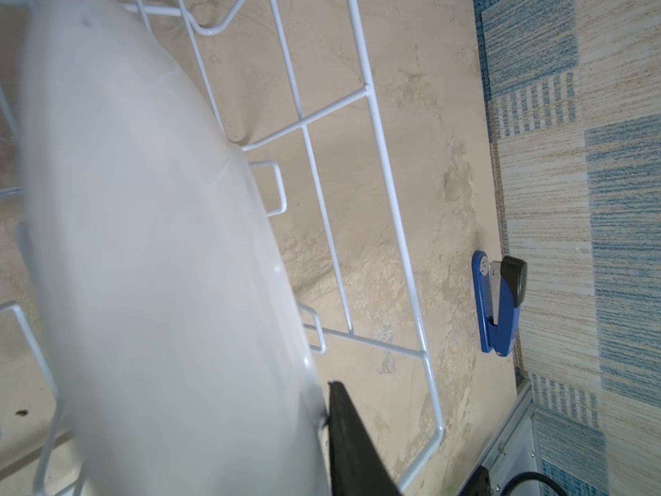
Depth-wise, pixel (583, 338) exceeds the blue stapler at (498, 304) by 0.074 meters.
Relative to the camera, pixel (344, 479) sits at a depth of 0.063 meters.
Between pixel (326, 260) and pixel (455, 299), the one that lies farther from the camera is pixel (455, 299).
